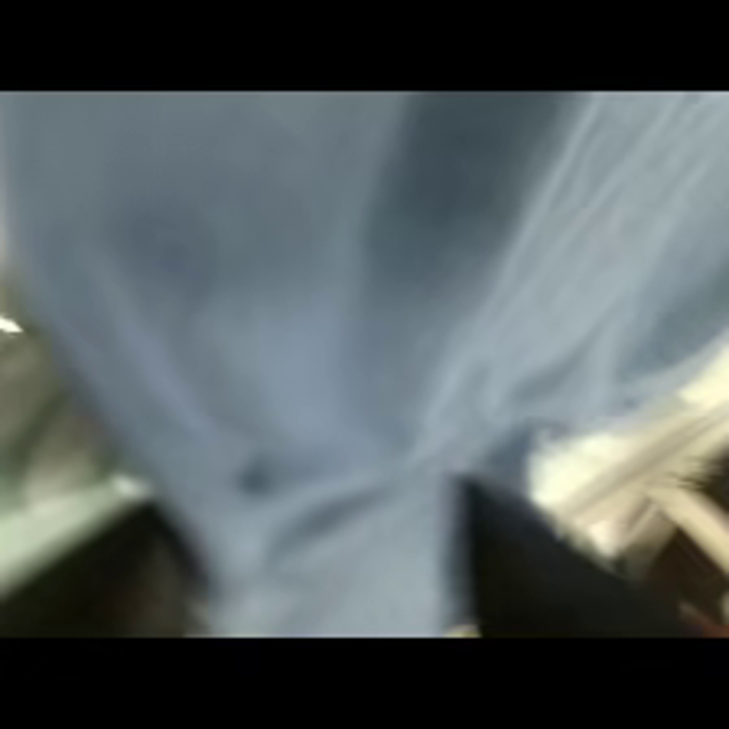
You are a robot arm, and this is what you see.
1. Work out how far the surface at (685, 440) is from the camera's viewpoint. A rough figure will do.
Roughly 19 inches.
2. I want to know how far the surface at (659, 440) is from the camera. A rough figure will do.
It's about 17 inches away.
